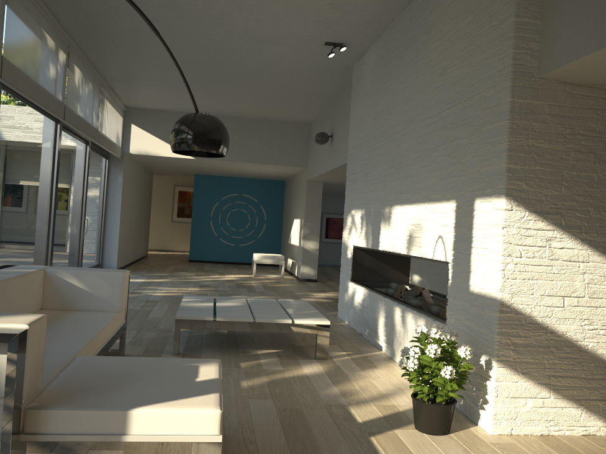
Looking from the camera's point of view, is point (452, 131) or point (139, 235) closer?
point (452, 131)

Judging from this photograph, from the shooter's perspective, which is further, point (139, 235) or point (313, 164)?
point (139, 235)

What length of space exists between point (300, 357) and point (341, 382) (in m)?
0.70

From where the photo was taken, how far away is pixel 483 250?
3.19 meters

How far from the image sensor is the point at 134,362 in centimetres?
257

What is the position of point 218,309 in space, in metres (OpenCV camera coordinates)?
(-0.72, 0.70, 4.70)

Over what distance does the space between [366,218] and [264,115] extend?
4988mm

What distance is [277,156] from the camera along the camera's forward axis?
10536 millimetres

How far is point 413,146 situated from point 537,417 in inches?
87.9

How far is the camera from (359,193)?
601cm

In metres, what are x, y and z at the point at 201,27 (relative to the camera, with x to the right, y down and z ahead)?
(-1.05, -2.07, 5.66)

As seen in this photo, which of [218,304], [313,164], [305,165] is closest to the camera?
[218,304]

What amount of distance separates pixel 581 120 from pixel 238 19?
3.49 metres

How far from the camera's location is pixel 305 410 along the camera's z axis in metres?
3.19

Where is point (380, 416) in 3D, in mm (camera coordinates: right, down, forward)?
(444, 1082, 3168)

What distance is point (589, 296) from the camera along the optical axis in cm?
307

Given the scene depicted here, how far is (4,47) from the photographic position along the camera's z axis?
4442mm

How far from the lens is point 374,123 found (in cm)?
561

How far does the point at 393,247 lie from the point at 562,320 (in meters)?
1.87

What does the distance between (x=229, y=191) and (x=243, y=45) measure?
7.83m

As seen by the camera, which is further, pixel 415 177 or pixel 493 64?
pixel 415 177

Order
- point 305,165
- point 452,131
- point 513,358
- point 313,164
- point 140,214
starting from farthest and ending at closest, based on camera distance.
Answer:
point 140,214
point 305,165
point 313,164
point 452,131
point 513,358

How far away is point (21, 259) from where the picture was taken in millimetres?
5400
